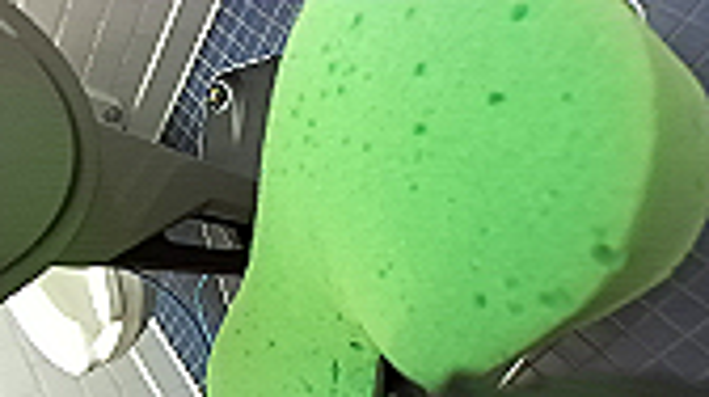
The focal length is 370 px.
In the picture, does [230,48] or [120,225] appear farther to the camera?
[230,48]

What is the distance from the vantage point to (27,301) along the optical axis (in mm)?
803

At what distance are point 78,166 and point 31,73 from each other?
0.124 ft

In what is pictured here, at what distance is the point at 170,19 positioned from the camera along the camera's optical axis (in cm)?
86.3

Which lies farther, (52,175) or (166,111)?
(166,111)

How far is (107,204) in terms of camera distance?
0.647ft

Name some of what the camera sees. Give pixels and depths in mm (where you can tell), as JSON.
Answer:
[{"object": "sponge", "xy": [453, 179]}, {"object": "blue tiled floor", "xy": [677, 318], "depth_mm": 411}]

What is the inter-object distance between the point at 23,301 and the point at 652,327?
1134mm

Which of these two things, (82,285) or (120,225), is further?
(82,285)

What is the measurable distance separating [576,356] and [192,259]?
47.7 cm

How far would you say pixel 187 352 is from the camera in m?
1.14

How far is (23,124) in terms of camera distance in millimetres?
136

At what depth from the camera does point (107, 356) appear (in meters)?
0.69

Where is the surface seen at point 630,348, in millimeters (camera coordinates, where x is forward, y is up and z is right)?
(435, -175, 341)

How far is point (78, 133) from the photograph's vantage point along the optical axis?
0.503ft

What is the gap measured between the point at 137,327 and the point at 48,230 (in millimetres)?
645

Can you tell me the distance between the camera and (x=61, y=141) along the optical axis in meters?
0.15

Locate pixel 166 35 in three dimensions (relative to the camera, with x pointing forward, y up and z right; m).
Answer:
(0.881, 0.399, -0.427)
